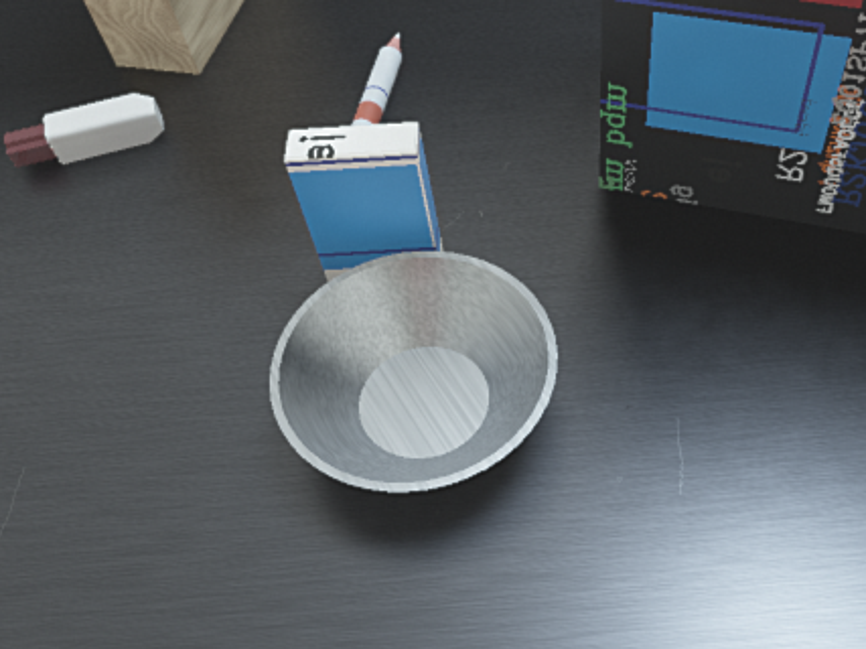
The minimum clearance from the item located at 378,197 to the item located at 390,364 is 0.5 centimetres.
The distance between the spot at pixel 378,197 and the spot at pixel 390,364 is 5.1 centimetres.
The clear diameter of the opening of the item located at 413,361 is 7.6 centimetres.
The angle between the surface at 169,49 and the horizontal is 90 degrees.
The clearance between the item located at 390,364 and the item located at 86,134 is 12.2 centimetres.
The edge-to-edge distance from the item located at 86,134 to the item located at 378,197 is 9.7 centimetres.
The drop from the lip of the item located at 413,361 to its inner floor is 2.1 centimetres.
